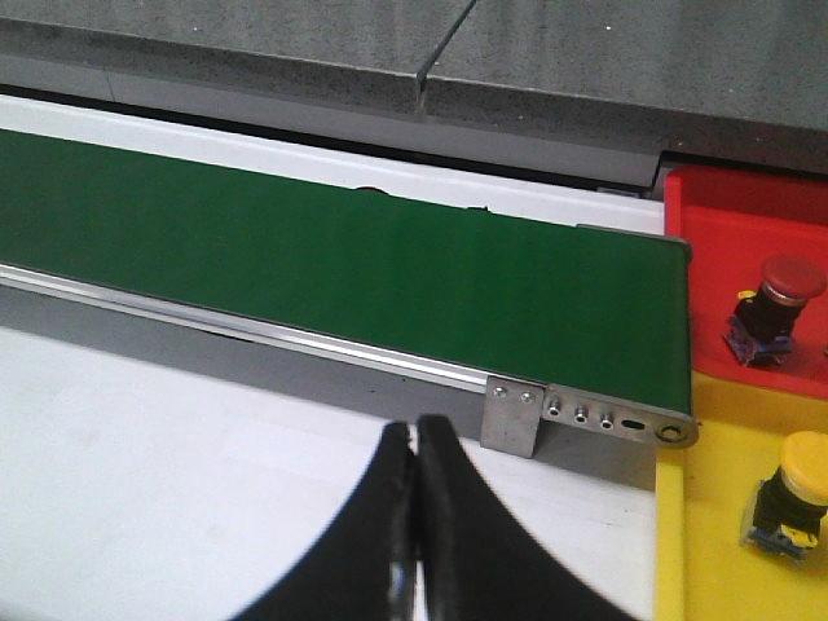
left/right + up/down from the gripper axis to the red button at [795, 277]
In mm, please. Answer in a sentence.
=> To line the gripper up with the red button at [795, 277] in its own frame, it should move 236 millimetres right and 59 millimetres down.
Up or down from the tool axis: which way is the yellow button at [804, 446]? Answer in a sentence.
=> To aim directly at the yellow button at [804, 446], the end effector must shift, in its own frame, down.
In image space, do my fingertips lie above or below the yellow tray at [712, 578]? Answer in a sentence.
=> In the photo, the fingertips are above the yellow tray at [712, 578].
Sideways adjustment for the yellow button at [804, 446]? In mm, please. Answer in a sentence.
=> The side offset from the fingertips to the yellow button at [804, 446] works out to 188 millimetres right.
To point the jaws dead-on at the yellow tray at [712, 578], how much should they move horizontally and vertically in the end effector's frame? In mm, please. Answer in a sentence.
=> To line the gripper up with the yellow tray at [712, 578] in its own frame, it should move 157 millimetres right and 190 millimetres down.
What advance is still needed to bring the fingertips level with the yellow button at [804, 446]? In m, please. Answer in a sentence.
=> Depth-wise, along the approach, the yellow button at [804, 446] lies in front of the fingers by 0.172 metres.
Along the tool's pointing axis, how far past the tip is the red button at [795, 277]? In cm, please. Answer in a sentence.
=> Moving straight along its axis, the tool tip reaches the level of the red button at [795, 277] after 28.4 centimetres.
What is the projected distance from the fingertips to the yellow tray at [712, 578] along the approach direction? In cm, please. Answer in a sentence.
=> The forward distance from the fingertips along the approach axis to the yellow tray at [712, 578] is 17.1 centimetres.
